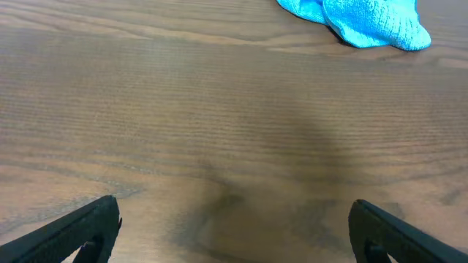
Query: Do you know how far the fingertips are from the blue cloth seen at (x=374, y=23)? Tell me briefly.
Result: Measured from the fingertips, the blue cloth seen at (x=374, y=23) is 309 mm away.
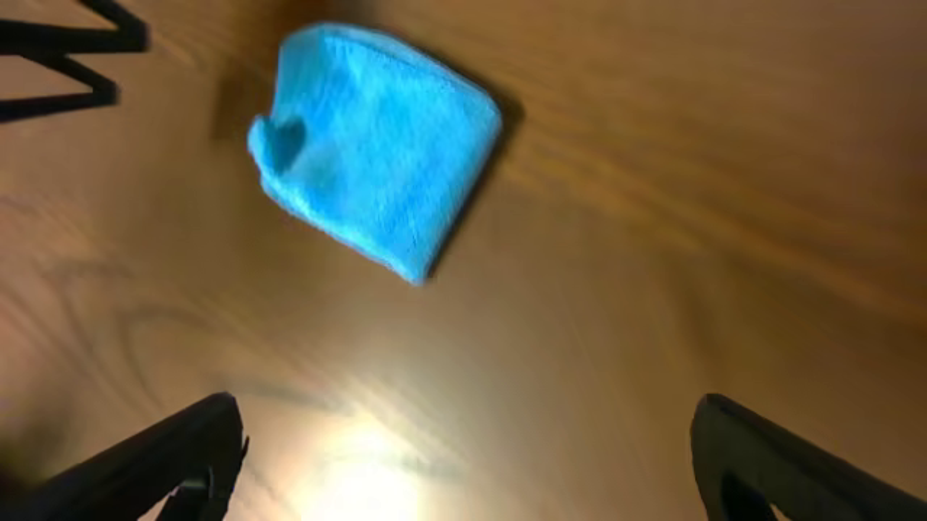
Query: Do you know how far the fingertips are from the blue cloth seen at (x=371, y=142)? Tell me briefly.
Result: Measured from the fingertips, the blue cloth seen at (x=371, y=142) is 258 mm away.
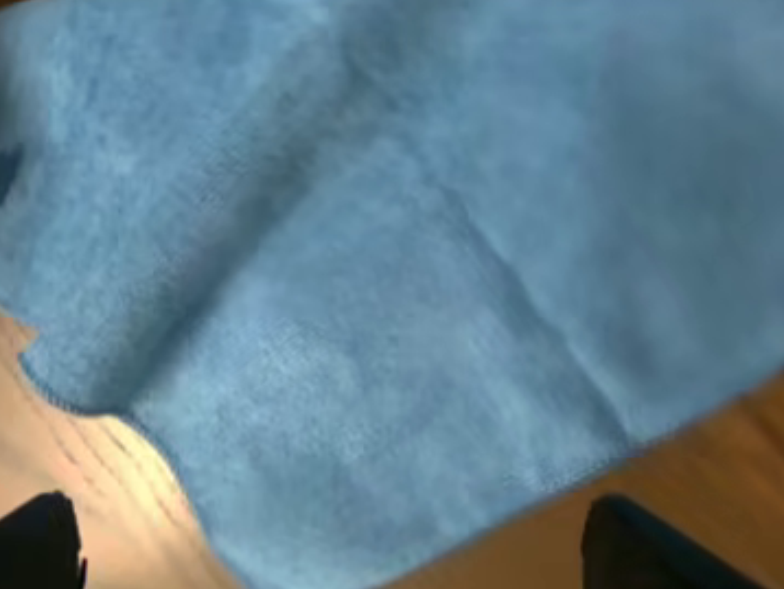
Query: Do you know how far the fingertips are from the blue cloth seen at (x=471, y=178)? Tell me briefly.
Result: Measured from the fingertips, the blue cloth seen at (x=471, y=178) is 159 mm away.
